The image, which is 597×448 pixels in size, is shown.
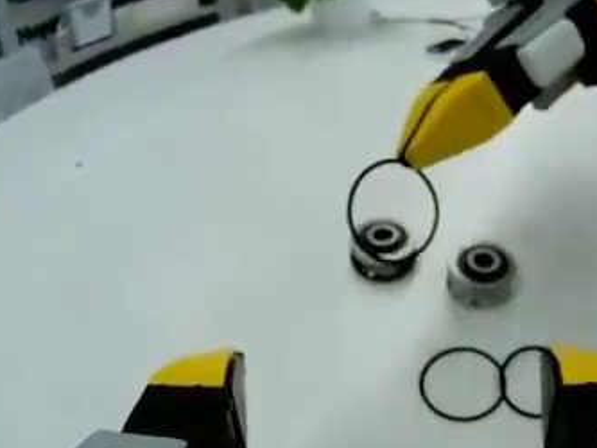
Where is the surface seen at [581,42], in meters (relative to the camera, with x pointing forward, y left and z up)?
(0.119, -0.122, 0.079)

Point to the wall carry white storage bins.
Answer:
[92,13]

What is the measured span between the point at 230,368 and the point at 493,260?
164 millimetres

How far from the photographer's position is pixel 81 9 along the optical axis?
1704mm

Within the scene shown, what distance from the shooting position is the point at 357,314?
0.707 feet

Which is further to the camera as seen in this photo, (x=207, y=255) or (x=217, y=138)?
(x=217, y=138)

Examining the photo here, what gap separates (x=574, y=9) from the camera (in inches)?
4.61

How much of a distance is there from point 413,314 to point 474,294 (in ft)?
0.12

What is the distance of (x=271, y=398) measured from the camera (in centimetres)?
18.3

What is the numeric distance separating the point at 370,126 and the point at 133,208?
0.849 feet

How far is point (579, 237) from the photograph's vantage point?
0.22 metres

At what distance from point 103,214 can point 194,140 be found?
145 millimetres

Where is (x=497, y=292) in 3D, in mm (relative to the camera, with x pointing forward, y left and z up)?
(190, -108, -41)

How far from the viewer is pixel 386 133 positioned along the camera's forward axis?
380 mm

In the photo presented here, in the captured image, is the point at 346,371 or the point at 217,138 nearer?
the point at 346,371

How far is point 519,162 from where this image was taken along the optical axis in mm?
304

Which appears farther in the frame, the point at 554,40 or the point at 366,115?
the point at 366,115

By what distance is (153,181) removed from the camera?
370 mm
